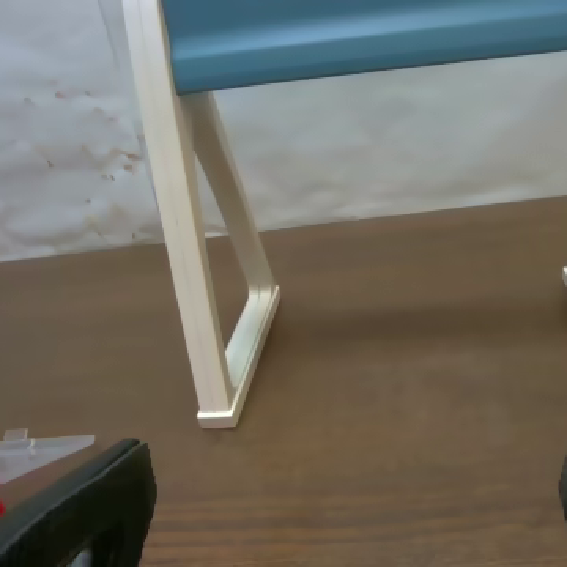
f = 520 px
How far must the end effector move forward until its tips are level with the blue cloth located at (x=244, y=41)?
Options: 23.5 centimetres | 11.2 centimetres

23.5 centimetres

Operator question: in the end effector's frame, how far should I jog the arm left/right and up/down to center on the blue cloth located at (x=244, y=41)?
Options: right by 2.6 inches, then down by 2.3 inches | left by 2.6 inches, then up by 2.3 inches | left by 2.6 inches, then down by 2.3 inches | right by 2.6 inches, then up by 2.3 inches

left by 2.6 inches, then up by 2.3 inches

